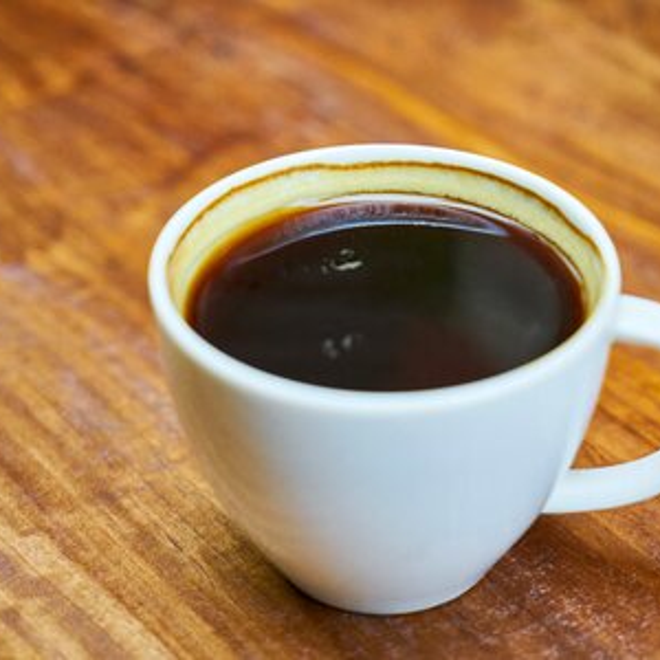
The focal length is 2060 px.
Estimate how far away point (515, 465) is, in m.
0.373
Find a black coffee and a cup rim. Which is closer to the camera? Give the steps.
Black coffee: pixel (386, 295), depth ≈ 40.0 cm
Cup rim: pixel (381, 399), depth ≈ 35.4 cm
Compare the depths: 35.4 < 40.0
Closer to the camera: cup rim
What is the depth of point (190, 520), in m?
0.422
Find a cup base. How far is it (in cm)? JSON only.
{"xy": [390, 603], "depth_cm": 39.8}
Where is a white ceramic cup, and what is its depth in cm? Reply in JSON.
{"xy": [427, 445], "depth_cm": 35.8}
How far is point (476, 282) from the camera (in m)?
0.405
